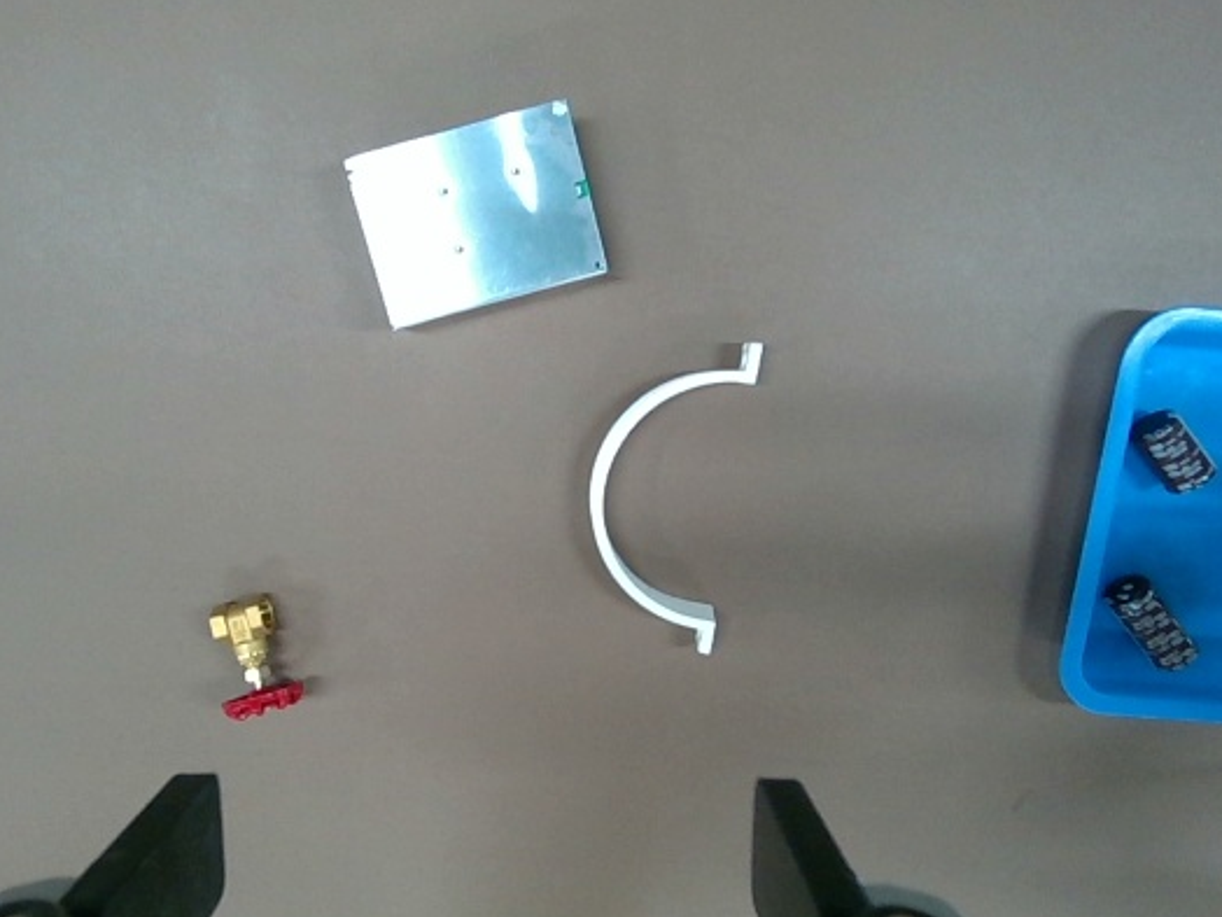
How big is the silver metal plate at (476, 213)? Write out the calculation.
Real size: about 13.0 cm
Opposite edges: (368, 243), (589, 185)
Apparent size = sqrt((589 - 368)^2 + (243 - 185)^2) = 228 px
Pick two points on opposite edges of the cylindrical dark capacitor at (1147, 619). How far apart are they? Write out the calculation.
Real size: about 7.1 cm
Opposite edges: (1118, 580), (1182, 666)
Apparent size = sqrt((1182 - 1118)^2 + (666 - 580)^2) = 107 px
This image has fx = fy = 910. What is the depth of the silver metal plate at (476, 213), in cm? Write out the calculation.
Depth = focal length * real size / apparent size = 910 * 13.0 / 228 = 51.9 cm
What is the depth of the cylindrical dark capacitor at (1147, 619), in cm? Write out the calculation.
Depth = focal length * real size / apparent size = 910 * 7.1 / 107 = 60.4 cm
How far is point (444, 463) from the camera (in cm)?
58.1
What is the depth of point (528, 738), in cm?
61.9
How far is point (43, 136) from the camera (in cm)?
53.8
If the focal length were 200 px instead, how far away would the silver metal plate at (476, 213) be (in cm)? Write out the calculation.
Depth = focal length * real size / apparent size = 200 * 13.0 / 228 = 11.4 cm
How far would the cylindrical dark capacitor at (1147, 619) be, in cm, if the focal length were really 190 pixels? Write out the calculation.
Depth = focal length * real size / apparent size = 190 * 7.1 / 107 = 12.6 cm
